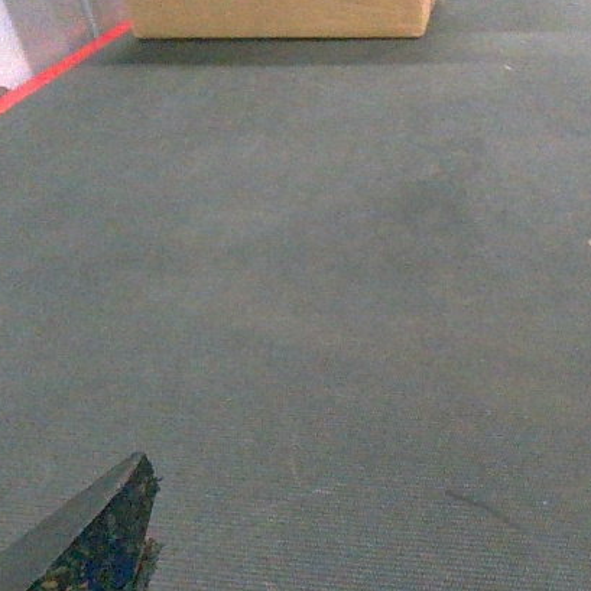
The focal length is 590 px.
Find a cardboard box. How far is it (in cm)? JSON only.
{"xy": [377, 19], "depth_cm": 84.3}
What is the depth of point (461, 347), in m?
0.359
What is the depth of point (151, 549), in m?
0.098
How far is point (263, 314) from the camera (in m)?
0.393
